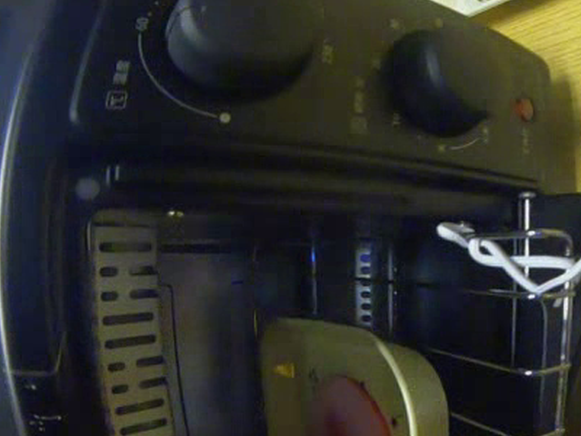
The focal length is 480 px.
<question>Please report the distance between the lens and the point at [243, 196]. (Unit: inches) No need to be exact. Digits only.</question>
<answer>4</answer>
<question>Please report the distance between the lens and the point at [281, 183]. (Unit: inches) No need to be exact. Digits only.</question>
<answer>4</answer>
<question>Please report the distance between the lens and the point at [112, 106]. (Unit: inches) No need to be exact. Digits only.</question>
<answer>4</answer>
<question>Please report the distance between the lens and the point at [129, 173]. (Unit: inches) No need to be exact. Digits only.</question>
<answer>4</answer>
<question>Please report the distance between the lens and the point at [427, 170]. (Unit: inches) No need to be exact. Digits only.</question>
<answer>5</answer>
<question>Please report the distance between the lens and the point at [395, 195]. (Unit: inches) No need to be exact. Digits only.</question>
<answer>5</answer>
<question>Distance, the point at [427, 170] to the point at [243, 196]? (Unit: inches) No need to be exact. Digits only.</question>
<answer>2</answer>
<question>What's the range from the camera to the point at [513, 138]? (Unit: inches) No need to be exact. Digits only.</question>
<answer>5</answer>
